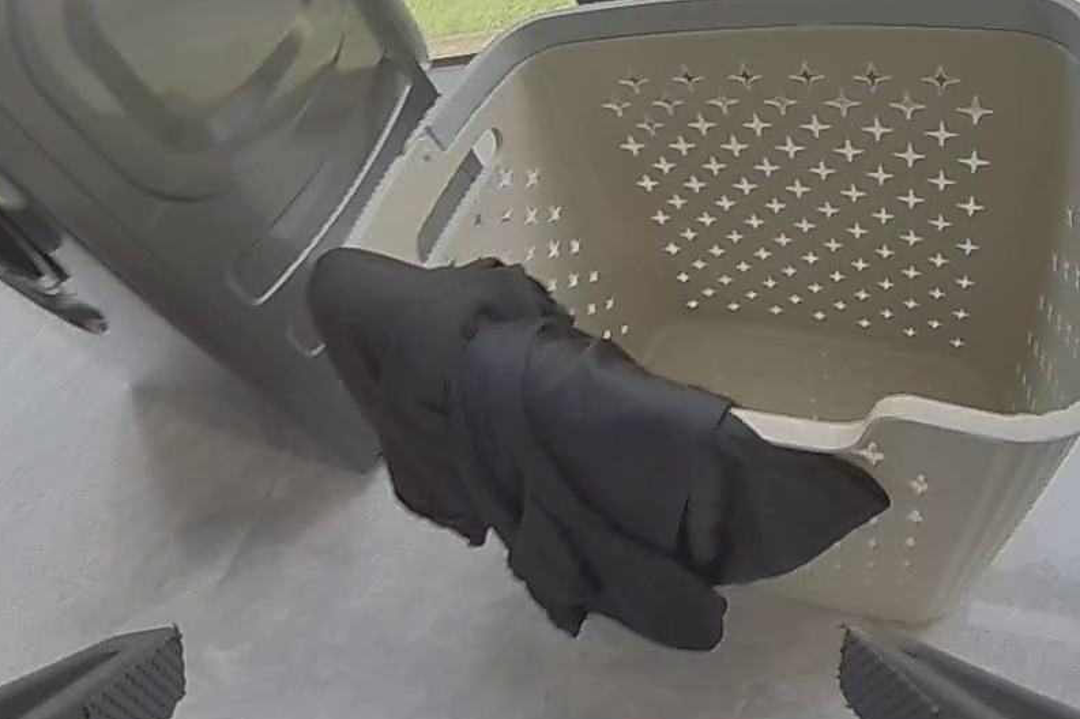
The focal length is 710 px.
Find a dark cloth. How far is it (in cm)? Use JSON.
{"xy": [632, 496], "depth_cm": 31.7}
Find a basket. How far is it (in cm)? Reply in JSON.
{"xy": [868, 213], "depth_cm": 46.8}
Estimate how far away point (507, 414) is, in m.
0.320
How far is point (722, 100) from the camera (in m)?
0.460
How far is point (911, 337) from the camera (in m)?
0.538
